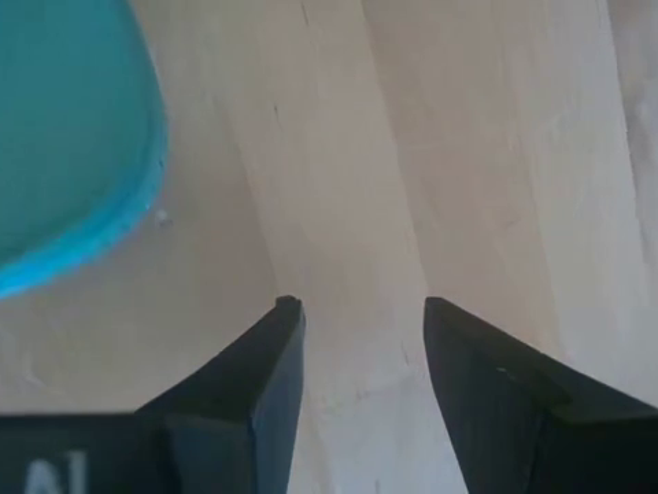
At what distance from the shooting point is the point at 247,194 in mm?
136

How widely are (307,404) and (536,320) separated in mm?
93

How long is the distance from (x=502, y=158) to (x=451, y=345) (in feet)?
0.316

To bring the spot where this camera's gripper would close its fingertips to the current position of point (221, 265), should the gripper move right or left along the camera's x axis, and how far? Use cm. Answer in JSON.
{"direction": "left", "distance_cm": 4.4}

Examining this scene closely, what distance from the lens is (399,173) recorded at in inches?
5.86

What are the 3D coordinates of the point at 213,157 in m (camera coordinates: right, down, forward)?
(-0.034, -0.027, 0.133)

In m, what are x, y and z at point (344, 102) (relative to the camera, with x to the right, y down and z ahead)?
(0.005, -0.046, 0.141)

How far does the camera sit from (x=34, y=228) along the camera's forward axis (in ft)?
0.387

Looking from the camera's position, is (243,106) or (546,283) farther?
(546,283)

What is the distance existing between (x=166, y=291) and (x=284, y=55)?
80 millimetres

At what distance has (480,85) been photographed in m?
0.154

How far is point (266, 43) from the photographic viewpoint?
13.3 cm

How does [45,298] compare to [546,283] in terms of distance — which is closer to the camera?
[45,298]

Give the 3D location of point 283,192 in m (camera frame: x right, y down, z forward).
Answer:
(-0.014, -0.017, 0.139)

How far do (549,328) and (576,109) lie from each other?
0.084m

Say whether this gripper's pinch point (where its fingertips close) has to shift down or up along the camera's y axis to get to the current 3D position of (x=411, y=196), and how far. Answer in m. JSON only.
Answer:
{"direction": "up", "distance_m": 0.036}

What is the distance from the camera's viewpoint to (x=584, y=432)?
0.050 metres

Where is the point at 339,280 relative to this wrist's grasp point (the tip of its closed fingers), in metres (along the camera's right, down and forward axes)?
(-0.008, -0.008, 0.037)

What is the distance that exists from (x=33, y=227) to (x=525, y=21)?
0.556ft

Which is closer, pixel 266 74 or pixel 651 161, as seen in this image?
pixel 266 74

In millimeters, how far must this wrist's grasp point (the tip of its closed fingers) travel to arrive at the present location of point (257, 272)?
47

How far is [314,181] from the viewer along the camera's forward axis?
0.141 metres

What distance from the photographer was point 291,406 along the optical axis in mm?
83

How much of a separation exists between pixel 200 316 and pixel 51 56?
82 millimetres

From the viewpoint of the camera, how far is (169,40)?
0.414ft
